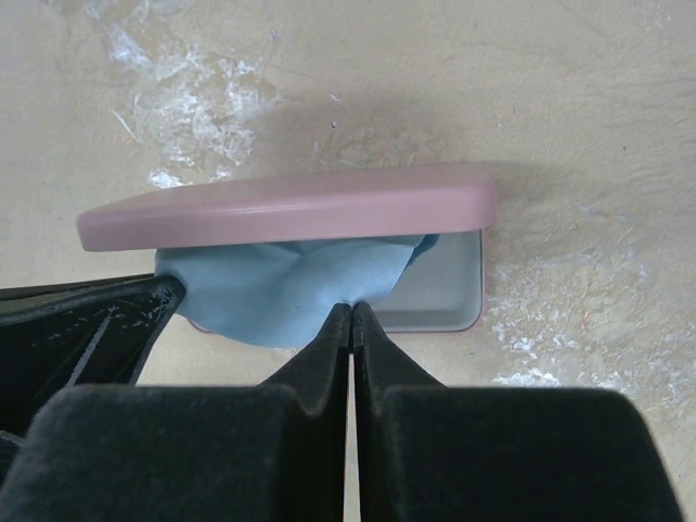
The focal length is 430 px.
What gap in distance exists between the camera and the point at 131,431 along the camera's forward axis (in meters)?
0.032

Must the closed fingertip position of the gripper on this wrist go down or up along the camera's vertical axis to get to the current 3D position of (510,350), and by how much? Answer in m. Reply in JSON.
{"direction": "down", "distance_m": 0.028}

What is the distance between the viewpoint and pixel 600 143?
196mm

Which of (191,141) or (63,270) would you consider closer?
(191,141)

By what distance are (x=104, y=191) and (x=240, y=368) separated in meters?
0.132

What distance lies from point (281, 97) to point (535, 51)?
0.125m

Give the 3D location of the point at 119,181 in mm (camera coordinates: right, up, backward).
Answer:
(-139, 50, -248)

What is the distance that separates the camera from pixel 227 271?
0.183 metres

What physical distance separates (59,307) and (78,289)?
0.045 feet

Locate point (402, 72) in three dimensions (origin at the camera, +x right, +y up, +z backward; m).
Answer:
(0.023, 0.095, -0.207)

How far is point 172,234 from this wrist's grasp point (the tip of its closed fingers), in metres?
0.070

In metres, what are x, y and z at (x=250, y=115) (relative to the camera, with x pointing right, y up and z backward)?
(-0.055, 0.080, -0.225)

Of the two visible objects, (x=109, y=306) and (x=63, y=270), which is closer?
(x=109, y=306)

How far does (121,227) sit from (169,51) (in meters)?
0.125

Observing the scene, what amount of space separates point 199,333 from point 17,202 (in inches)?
5.62

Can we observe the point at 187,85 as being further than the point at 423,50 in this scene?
Yes

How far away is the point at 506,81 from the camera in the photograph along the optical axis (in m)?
0.199

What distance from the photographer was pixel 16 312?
0.131 m

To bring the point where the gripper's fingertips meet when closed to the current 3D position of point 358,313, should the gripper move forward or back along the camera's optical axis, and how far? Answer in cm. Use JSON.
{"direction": "back", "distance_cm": 1.8}

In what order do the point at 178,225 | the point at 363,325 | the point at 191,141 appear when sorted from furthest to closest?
the point at 191,141 > the point at 178,225 > the point at 363,325

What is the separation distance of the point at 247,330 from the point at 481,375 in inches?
5.04

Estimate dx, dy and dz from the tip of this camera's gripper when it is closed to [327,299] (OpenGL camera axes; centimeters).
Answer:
(-0.9, 0.4, -0.3)

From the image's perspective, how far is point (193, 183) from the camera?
0.787 ft

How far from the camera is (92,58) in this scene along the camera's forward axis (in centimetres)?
23.6

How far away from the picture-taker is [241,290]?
181 mm

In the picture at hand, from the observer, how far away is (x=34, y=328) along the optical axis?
0.454ft

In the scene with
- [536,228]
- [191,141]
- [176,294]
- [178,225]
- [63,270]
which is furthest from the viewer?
[63,270]
